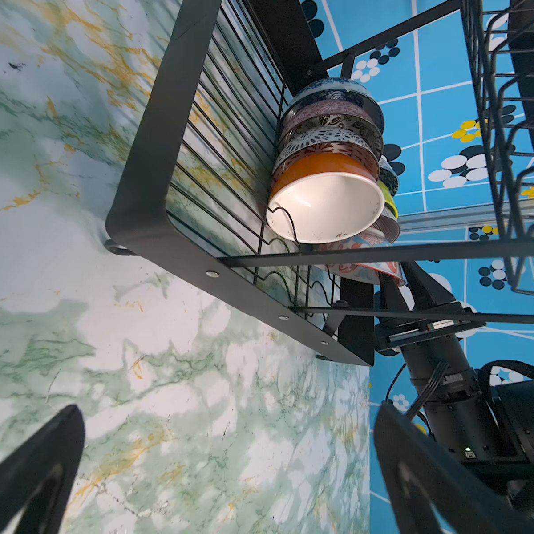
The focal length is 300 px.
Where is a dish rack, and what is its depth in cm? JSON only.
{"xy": [163, 216], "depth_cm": 13.7}
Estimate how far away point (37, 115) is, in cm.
16.2
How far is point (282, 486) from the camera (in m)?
0.345
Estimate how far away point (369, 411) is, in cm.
68.3
